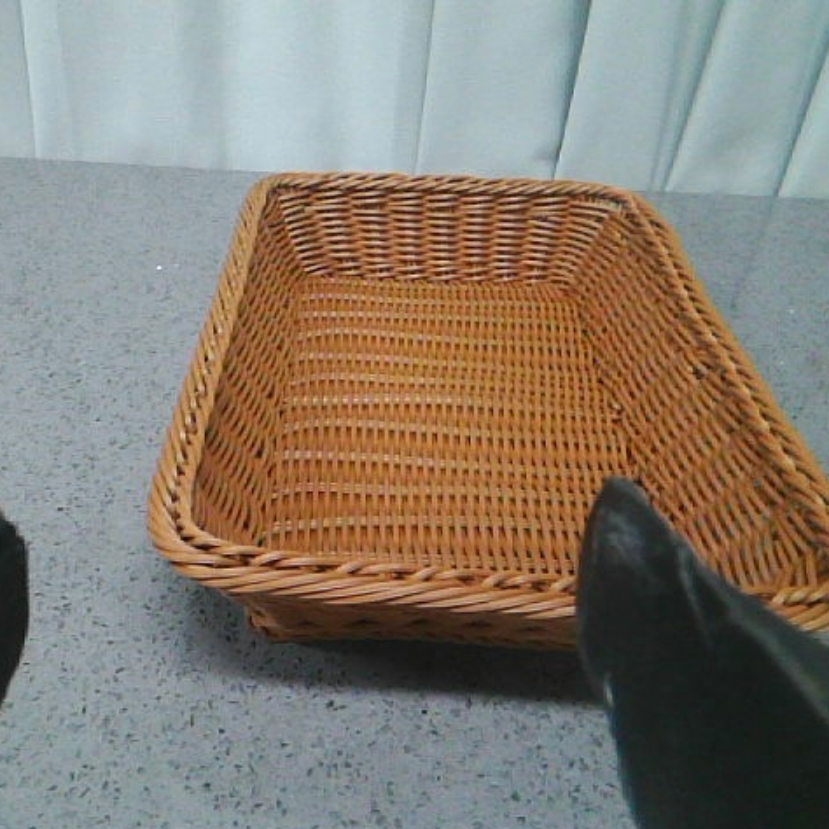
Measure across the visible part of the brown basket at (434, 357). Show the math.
True size: about 24.0 cm
Edge pixels: (180, 402), (785, 420)
Apparent size = sqrt((785 - 180)^2 + (420 - 402)^2) = 605 px
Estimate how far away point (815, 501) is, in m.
0.306
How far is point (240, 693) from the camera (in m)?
0.308
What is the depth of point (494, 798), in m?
0.280
